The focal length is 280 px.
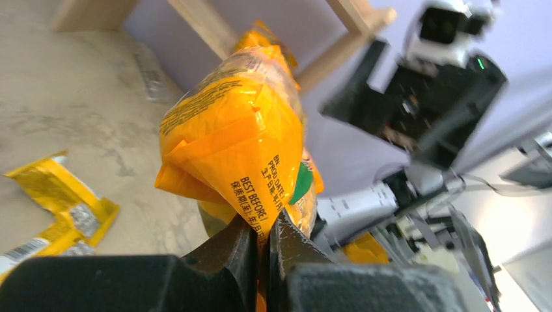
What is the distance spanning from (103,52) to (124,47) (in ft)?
0.271

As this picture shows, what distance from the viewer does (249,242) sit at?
0.090 metres

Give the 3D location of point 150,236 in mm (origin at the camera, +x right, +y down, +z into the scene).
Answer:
(-193, 116, 411)

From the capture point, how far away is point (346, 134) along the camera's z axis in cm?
79.2

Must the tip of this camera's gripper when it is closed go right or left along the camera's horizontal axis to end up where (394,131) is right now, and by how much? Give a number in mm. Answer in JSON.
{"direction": "right", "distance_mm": 135}

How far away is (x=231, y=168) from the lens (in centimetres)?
9.2

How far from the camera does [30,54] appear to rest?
43.7 centimetres

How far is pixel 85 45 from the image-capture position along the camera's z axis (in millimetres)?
550

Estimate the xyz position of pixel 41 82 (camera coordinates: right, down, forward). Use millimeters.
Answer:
(-364, -116, 421)

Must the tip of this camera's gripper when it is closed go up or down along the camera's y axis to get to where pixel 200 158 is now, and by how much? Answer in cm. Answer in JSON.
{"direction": "up", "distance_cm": 2.5}

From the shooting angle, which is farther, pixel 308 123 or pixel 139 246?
pixel 308 123

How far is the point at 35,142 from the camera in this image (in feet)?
1.184

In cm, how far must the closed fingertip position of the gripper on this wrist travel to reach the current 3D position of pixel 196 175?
5.9

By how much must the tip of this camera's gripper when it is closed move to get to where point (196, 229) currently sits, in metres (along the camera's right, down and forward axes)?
(-0.140, 0.101, 0.347)

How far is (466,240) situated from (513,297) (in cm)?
276.3

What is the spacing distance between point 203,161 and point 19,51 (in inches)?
20.79

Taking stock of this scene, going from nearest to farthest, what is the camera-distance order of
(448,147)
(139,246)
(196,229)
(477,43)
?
(448,147) < (139,246) < (196,229) < (477,43)

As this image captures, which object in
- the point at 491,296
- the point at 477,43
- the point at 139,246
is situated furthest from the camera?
the point at 477,43

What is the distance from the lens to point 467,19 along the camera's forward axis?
26.6cm

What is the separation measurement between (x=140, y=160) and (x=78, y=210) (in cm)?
17.3

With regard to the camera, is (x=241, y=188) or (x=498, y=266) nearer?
(x=241, y=188)

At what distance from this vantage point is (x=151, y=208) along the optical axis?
1.452ft

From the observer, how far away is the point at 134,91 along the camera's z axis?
23.05 inches

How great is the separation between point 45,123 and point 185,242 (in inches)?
10.45

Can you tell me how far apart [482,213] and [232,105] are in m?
3.201

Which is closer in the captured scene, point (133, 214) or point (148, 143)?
point (133, 214)

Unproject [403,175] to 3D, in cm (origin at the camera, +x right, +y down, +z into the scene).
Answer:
(27.5, 3.7, 62.0)
